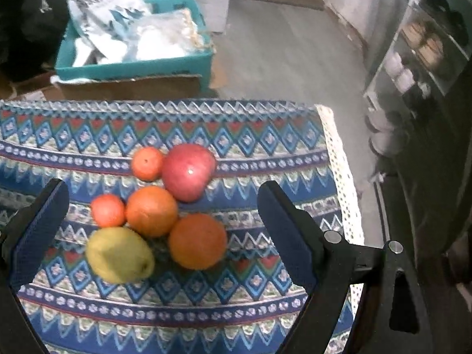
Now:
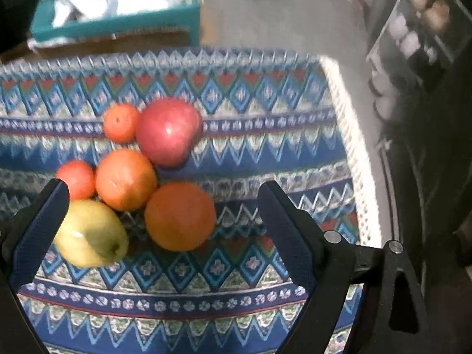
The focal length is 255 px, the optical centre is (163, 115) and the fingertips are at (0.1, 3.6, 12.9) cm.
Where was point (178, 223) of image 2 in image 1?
[197, 246]
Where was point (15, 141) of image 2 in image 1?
[46, 173]
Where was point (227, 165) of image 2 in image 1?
[235, 200]
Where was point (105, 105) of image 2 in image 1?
[131, 146]
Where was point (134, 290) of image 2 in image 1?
[156, 303]
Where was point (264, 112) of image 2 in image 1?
[267, 155]
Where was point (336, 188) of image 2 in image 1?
[326, 218]
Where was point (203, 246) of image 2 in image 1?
[215, 266]
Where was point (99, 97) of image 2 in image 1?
[126, 139]
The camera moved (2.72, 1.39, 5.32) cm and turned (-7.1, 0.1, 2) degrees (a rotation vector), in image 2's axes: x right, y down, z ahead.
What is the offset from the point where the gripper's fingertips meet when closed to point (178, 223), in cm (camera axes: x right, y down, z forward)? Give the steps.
Same point in image 1: (197, 246)
Lens distortion: too large to triangulate
Depth ≈ 20.1 cm
Right of the camera ≈ 1.3 cm
Down from the camera ≈ 9.1 cm
From the fingertips = (right, down, depth) − fingertips = (1.3, 9.1, 20.1) − (0.1, 3.6, 12.9) = (1.2, 5.5, 7.2) cm
Between the fingers? no
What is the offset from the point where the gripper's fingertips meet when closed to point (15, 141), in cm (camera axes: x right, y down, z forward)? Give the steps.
Same point in image 1: (46, 173)
Lens distortion: too large to triangulate
Depth ≈ 30.6 cm
Right of the camera ≈ -20.2 cm
Down from the camera ≈ 3.7 cm
From the fingertips = (right, down, depth) − fingertips = (-20.2, 3.7, 30.6) − (0.1, 3.6, 12.9) = (-20.3, 0.1, 17.7) cm
Between the fingers? no
